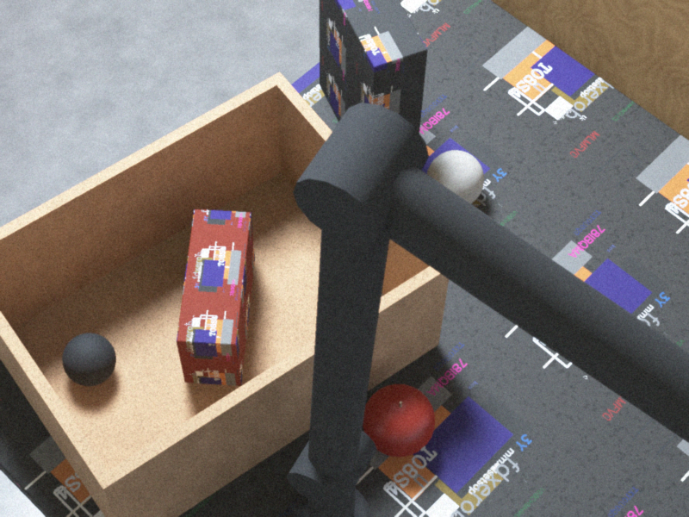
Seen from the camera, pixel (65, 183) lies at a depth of 8.5 ft.
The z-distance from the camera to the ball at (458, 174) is 5.0 ft.
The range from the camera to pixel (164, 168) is 4.8 ft.
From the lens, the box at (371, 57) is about 4.7 ft away.
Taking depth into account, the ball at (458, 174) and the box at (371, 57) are 0.6 ft apart.
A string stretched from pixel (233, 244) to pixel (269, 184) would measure 0.6 ft.
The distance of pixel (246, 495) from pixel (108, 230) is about 1.1 ft.
